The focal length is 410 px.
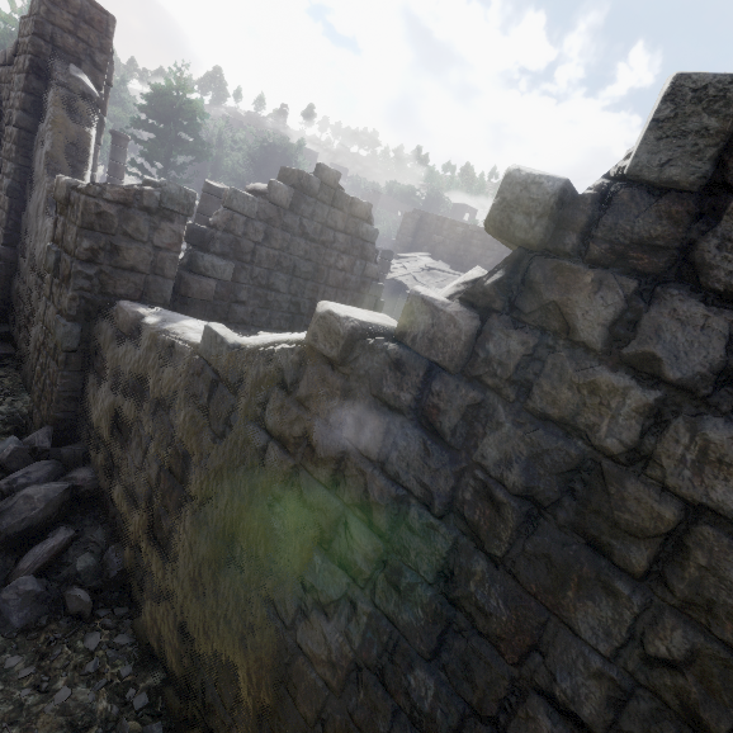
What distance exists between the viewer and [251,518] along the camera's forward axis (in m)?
3.61

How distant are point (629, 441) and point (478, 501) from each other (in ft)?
2.79

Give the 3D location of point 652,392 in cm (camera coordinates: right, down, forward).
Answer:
(126, 11, 175)

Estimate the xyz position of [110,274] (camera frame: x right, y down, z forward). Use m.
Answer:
(-3.68, -1.34, 5.97)

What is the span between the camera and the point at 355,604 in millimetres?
2865

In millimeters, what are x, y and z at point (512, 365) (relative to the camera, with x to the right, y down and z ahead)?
(797, -6, 2174)

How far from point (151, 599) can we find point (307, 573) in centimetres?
249

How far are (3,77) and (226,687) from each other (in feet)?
51.2

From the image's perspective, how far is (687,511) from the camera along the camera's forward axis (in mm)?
1661

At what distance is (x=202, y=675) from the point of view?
3.88m

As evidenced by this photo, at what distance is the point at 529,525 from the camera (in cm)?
210

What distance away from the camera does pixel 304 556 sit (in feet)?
10.3

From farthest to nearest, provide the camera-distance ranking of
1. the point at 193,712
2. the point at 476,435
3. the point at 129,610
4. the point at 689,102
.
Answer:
the point at 129,610 → the point at 193,712 → the point at 476,435 → the point at 689,102

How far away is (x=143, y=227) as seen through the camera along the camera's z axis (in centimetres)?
600

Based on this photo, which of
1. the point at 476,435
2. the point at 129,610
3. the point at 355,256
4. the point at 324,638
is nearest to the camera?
the point at 476,435

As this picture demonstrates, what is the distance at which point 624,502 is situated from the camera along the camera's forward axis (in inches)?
71.5

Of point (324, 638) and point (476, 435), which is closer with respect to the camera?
point (476, 435)

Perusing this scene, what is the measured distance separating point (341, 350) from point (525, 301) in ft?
4.41

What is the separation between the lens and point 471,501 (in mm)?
2324

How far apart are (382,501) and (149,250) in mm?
5504

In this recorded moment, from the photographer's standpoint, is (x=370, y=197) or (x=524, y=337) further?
(x=370, y=197)

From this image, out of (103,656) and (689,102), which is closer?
(689,102)

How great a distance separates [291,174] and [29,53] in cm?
592
